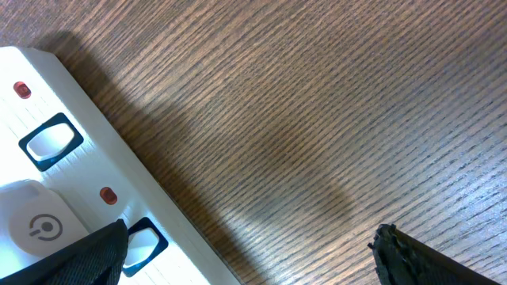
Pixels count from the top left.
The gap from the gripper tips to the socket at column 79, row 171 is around 3 in.
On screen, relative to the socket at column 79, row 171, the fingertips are lower.
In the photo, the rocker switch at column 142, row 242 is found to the left of the gripper.
